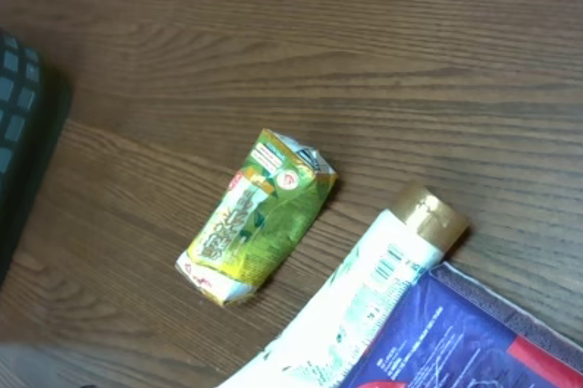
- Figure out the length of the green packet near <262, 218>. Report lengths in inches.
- 5.1 inches
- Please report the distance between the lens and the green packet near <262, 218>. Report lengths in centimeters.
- 35.4 centimeters
